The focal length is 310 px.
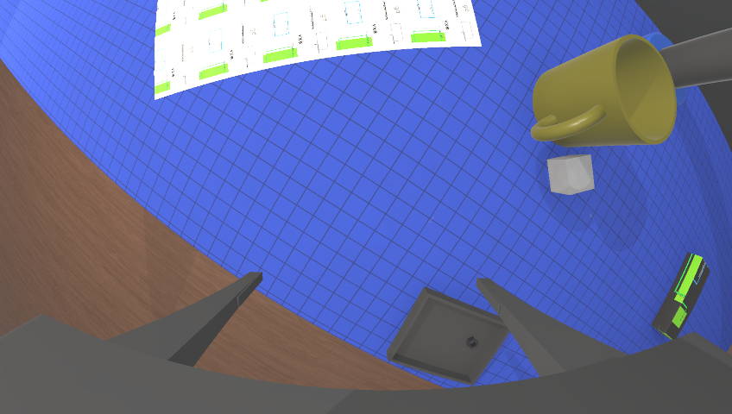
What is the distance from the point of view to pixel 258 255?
9.98 inches

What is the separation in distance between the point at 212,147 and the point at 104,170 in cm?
14.0

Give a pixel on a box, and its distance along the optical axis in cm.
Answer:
(682, 297), 24.2 cm

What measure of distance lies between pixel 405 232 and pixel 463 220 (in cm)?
5.0

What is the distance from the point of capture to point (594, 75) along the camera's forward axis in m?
0.15

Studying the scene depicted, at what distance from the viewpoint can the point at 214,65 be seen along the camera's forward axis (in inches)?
9.07

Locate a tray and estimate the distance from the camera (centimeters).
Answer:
[447,338], 26.3 centimeters

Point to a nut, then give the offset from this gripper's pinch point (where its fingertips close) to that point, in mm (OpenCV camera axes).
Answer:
(472, 344), offset (98, 97, 130)

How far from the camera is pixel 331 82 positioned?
235 mm

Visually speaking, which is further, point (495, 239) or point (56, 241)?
point (56, 241)

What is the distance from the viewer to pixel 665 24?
0.37m

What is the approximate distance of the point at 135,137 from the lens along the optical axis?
0.780 ft

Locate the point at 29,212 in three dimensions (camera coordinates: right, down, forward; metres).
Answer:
(-1.767, 0.029, 0.958)

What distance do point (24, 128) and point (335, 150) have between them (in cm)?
192.9

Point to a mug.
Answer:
[601, 93]

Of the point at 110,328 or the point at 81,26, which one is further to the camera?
the point at 110,328

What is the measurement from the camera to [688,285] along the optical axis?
0.785 feet

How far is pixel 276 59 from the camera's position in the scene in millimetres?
231

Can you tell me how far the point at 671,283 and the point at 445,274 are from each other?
1.119ft

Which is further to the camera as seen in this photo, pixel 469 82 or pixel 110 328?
pixel 110 328

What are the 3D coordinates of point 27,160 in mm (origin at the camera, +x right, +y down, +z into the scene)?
(-1759, -240, 921)

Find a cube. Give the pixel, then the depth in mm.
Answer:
[571,173], 217 mm
